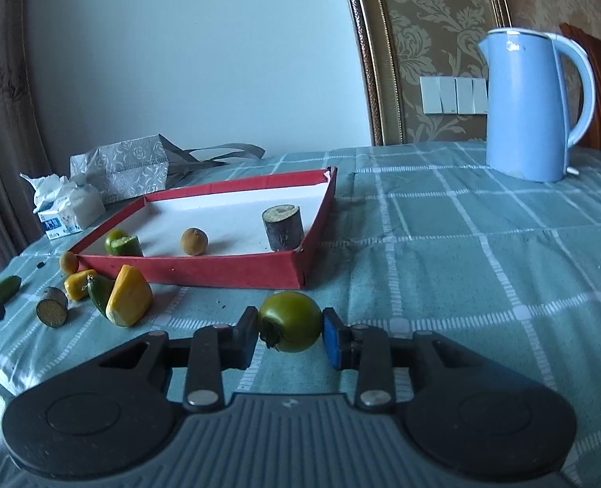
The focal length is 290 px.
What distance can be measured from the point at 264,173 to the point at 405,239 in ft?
1.08

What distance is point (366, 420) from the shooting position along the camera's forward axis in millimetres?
50

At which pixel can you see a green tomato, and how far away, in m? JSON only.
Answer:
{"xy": [290, 321], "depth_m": 0.125}

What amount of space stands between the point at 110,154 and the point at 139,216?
23.1 cm

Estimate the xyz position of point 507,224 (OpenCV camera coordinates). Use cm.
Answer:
(21.2, -1.9, 24.7)

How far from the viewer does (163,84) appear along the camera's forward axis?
71.2 cm

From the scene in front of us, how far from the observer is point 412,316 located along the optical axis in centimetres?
17.9

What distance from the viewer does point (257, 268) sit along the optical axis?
214 millimetres

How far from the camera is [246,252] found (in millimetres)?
283

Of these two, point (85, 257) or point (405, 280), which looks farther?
point (85, 257)

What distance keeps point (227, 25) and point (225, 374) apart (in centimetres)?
81.3

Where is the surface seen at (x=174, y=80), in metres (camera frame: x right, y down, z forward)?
(-0.362, -0.474, 0.703)

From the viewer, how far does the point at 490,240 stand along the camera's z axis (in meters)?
0.23

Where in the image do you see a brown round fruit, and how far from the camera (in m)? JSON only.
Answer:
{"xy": [195, 241], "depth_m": 0.280}

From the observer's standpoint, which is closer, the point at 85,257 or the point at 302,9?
the point at 85,257

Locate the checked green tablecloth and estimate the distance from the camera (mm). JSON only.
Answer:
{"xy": [477, 267], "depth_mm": 206}

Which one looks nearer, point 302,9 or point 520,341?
point 520,341

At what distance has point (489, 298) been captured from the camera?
0.17 metres

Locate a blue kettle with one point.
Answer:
[533,104]

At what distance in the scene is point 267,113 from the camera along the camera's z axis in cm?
72.9

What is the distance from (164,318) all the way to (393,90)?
0.62 m
